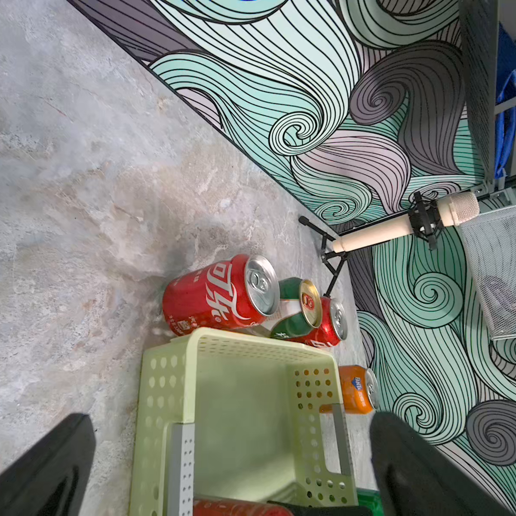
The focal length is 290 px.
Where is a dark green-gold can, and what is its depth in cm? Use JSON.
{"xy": [297, 316], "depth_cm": 32.0}
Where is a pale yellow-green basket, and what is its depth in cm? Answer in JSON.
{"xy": [249, 385], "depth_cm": 38.2}
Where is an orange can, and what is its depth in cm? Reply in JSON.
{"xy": [357, 380], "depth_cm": 41.5}
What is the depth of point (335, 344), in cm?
38.4
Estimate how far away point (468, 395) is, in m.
0.70
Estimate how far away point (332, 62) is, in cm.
44.9
